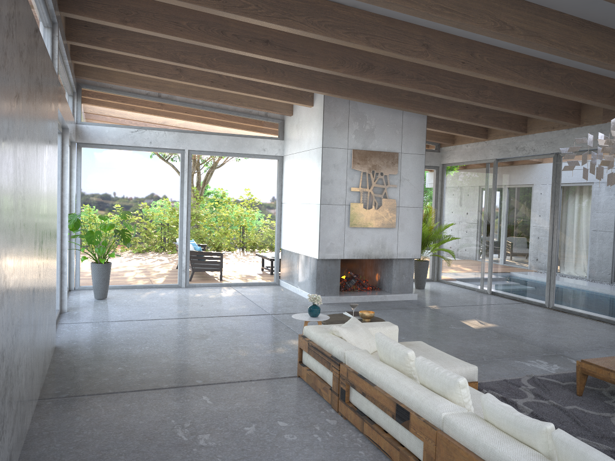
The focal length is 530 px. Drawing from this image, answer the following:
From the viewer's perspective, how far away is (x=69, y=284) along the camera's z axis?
31.8 feet

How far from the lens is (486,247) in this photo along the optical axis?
1092cm

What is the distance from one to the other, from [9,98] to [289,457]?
2792 millimetres

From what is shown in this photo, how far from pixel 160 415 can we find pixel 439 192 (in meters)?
9.50

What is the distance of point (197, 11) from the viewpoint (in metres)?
6.44

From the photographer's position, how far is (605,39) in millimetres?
5672

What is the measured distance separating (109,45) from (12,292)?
5.08 metres

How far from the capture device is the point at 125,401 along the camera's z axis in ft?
14.6

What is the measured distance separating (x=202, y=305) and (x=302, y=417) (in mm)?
4707

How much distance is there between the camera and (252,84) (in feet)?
29.6

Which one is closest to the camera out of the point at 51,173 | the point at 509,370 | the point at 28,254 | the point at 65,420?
the point at 28,254

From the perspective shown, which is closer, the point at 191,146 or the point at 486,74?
the point at 486,74

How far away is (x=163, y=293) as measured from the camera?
969cm

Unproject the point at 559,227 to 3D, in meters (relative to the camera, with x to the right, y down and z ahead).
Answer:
(4.39, -0.06, 9.27)

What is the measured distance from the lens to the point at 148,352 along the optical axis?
5906 millimetres

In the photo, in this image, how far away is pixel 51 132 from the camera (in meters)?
5.21

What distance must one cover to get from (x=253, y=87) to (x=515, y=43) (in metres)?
4.75

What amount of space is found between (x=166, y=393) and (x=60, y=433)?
101 cm

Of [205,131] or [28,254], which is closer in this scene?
[28,254]

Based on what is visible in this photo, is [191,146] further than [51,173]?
Yes

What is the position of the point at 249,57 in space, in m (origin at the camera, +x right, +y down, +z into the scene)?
(-0.86, -2.56, 7.89)

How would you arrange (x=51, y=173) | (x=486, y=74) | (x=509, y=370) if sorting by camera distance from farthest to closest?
(x=486, y=74)
(x=509, y=370)
(x=51, y=173)

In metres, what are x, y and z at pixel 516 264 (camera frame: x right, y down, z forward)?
(4.01, 0.65, 10.24)
